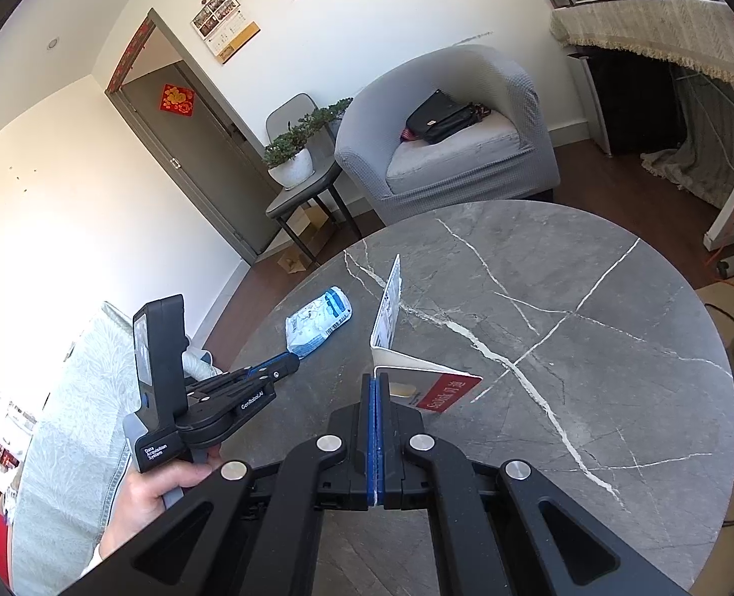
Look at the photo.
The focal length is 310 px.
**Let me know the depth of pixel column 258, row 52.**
1179 millimetres

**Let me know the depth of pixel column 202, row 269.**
2104 millimetres

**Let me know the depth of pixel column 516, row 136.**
781 millimetres

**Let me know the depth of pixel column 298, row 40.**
1118 millimetres

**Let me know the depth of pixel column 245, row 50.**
1169 millimetres

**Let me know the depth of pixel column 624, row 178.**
836 millimetres

